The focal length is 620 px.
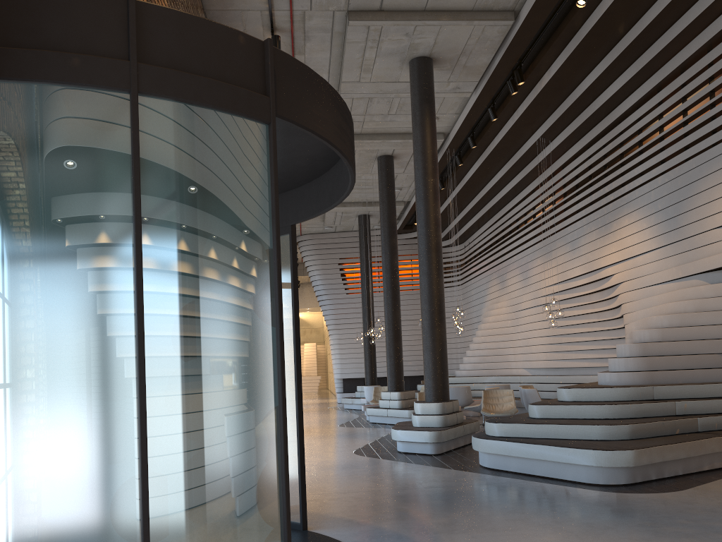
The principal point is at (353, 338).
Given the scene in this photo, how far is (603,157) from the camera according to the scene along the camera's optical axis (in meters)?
11.1

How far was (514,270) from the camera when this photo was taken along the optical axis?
15.8 m

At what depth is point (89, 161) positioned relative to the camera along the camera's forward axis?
2361mm

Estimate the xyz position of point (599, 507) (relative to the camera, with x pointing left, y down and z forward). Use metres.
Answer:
(-2.09, 1.44, 5.28)

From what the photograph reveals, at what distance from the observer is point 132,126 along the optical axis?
241cm

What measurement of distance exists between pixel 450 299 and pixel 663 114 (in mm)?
12533

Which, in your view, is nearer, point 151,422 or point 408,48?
point 151,422

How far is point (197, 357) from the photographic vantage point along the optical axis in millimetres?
2504

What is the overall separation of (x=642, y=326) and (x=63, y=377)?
8395 millimetres

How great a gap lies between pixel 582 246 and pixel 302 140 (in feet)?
30.3

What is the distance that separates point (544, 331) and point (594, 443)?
7908mm

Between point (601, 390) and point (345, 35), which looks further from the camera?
point (345, 35)

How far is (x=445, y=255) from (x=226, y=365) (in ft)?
65.9

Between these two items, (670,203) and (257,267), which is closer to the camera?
(257,267)

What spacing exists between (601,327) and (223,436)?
11.1m

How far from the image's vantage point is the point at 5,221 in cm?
227

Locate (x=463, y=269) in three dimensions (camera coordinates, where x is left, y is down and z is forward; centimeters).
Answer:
(-379, -238, 2148)

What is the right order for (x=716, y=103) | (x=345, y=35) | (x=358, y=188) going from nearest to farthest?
(x=716, y=103) < (x=345, y=35) < (x=358, y=188)

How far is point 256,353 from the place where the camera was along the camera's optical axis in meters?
2.68

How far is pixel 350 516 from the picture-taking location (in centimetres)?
535

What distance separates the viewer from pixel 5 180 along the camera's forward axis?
89.8 inches

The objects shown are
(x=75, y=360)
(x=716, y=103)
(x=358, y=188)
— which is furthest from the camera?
(x=358, y=188)

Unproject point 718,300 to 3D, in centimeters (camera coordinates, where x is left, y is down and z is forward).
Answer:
(-463, -47, 790)
